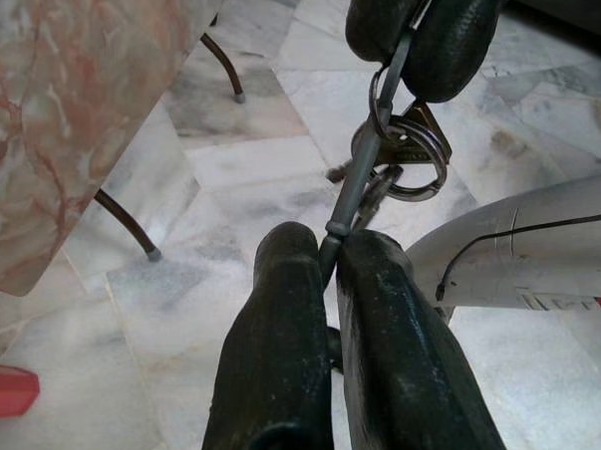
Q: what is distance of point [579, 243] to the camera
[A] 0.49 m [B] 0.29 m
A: [B]
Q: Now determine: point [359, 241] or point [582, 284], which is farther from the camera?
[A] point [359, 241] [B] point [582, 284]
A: [B]
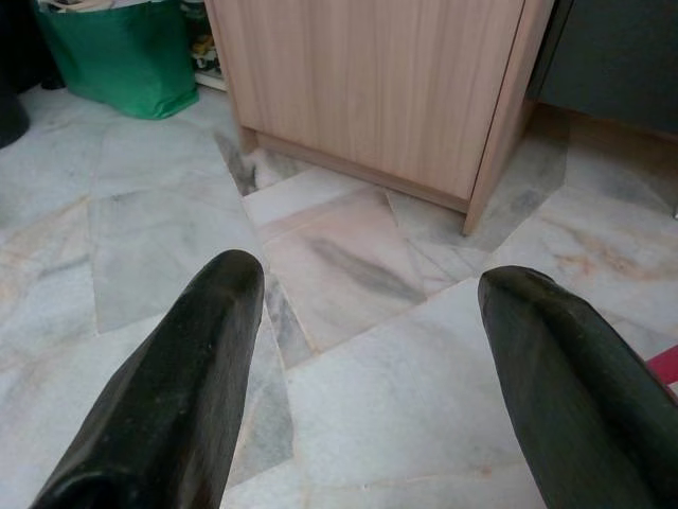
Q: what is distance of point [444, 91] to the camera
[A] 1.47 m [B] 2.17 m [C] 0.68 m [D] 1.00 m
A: [C]
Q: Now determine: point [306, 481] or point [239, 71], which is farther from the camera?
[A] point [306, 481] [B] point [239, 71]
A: [B]
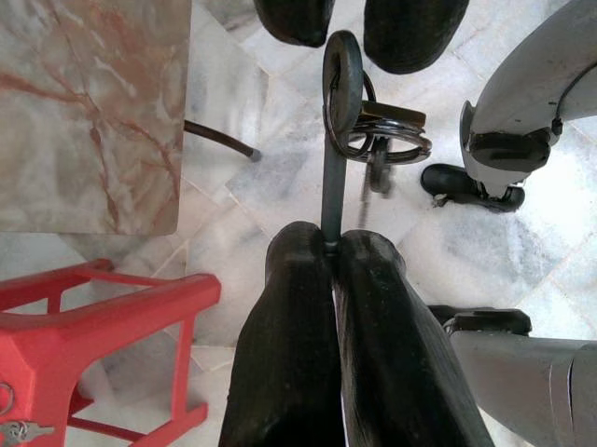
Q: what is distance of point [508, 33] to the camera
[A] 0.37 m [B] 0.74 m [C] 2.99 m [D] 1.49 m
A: [B]
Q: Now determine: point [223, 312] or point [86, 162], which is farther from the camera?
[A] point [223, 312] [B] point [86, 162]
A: [A]
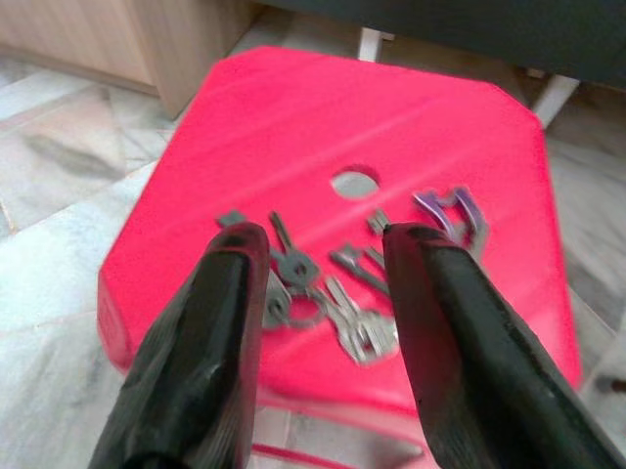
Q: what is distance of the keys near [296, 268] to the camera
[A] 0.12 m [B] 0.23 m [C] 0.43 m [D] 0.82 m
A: [B]
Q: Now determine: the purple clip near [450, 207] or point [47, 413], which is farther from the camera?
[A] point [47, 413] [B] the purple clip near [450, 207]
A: [A]
